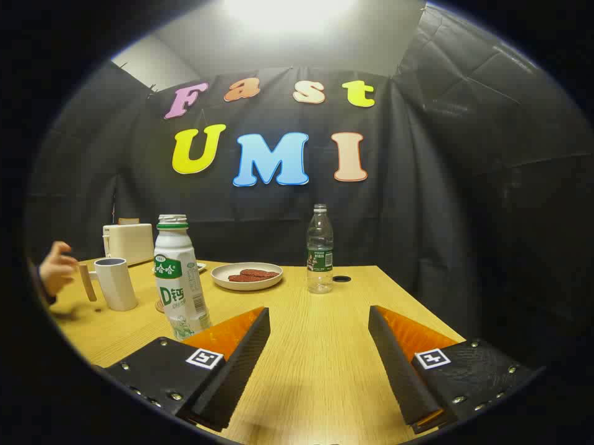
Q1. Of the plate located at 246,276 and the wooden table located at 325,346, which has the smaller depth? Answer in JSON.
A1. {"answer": "wooden table"}

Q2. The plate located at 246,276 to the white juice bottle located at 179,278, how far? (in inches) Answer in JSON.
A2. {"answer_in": 13.5}

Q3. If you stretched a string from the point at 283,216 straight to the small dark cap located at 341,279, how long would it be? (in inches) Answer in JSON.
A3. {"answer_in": 18.7}

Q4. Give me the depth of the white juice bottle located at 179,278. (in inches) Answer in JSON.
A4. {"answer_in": 7.1}

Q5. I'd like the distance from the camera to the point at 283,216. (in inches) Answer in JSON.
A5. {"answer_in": 35.9}

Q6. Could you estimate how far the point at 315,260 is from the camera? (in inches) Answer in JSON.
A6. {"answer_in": 16.8}

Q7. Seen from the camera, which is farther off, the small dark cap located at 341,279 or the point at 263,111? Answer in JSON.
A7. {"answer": "point at 263,111"}

